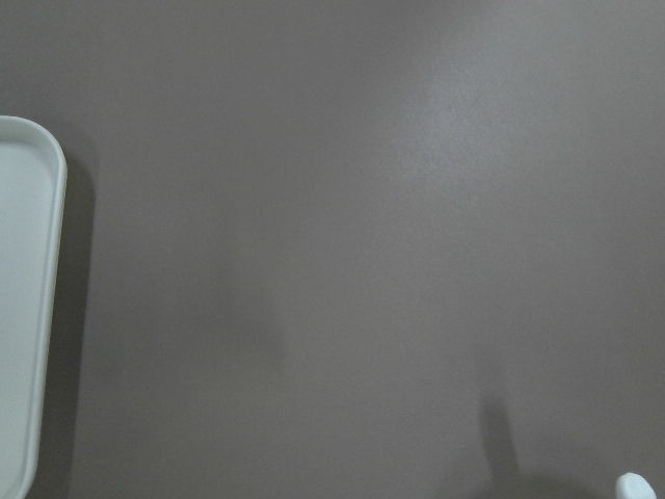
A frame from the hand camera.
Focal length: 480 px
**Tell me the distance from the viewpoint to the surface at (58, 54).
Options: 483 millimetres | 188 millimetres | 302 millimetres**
302 millimetres

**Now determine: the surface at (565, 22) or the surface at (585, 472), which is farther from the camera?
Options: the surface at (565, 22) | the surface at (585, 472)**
the surface at (565, 22)

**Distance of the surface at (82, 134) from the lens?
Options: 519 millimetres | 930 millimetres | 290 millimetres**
290 millimetres

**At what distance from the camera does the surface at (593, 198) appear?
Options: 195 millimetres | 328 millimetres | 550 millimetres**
328 millimetres

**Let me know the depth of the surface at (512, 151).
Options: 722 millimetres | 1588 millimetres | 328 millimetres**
328 millimetres

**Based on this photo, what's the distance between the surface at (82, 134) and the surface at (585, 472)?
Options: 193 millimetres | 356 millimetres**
356 millimetres

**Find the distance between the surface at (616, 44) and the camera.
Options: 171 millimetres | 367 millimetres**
367 millimetres

